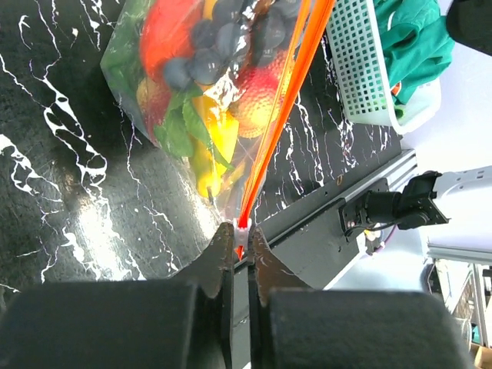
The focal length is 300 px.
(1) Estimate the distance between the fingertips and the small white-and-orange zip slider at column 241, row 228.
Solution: 0.020 metres
